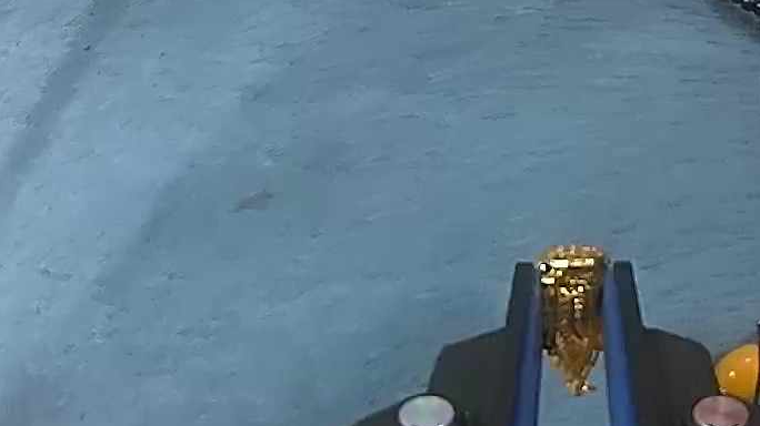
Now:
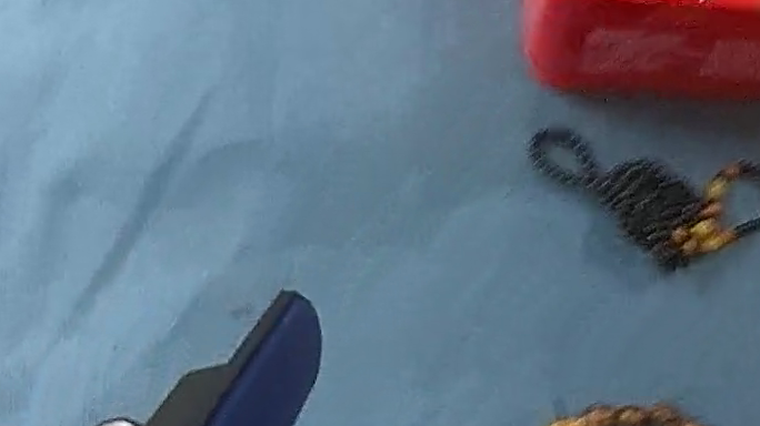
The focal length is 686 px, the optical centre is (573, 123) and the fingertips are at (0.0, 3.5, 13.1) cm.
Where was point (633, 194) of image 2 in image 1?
out of view
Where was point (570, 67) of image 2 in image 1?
out of view
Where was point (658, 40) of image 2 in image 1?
out of view
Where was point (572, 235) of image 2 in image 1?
[752, 84]
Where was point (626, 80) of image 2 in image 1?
out of view
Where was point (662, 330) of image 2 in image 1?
out of view
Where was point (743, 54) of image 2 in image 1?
out of view
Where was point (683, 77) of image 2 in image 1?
out of view
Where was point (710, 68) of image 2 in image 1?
out of view
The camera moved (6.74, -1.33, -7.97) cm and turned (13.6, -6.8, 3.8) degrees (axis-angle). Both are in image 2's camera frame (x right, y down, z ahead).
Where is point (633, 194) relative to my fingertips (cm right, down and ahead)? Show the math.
In image 1: out of view, so can't triangulate
Estimated depth ~ 24.3 cm
Right of the camera = (x - centre x) * depth / focal length = (633 - 573) * 24.3 / 686 = 2.1 cm
Down from the camera = (y - centre y) * depth / focal length = (194 - 123) * 24.3 / 686 = 2.5 cm
From the fingertips = (right, down, depth) - fingertips = (2.1, 2.5, 24.3) - (0.0, 3.5, 13.1) = (2.1, -1.0, 11.2) cm
Between the fingers? no
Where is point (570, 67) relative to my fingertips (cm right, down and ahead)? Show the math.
In image 1: out of view, so can't triangulate
Estimated depth ~ 24.6 cm
Right of the camera = (x - centre x) * depth / focal length = (570 - 573) * 24.6 / 686 = -0.1 cm
Down from the camera = (y - centre y) * depth / focal length = (67 - 123) * 24.6 / 686 = -2.0 cm
From the fingertips = (right, down, depth) - fingertips = (-0.1, -2.0, 24.6) - (0.0, 3.5, 13.1) = (-0.1, -5.5, 11.5) cm
Between the fingers? no
